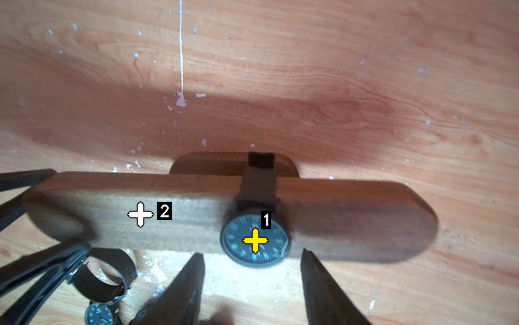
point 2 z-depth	112 mm
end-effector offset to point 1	right 0 mm, up 4 mm and forward 10 mm
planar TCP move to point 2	left 71 mm and up 9 mm
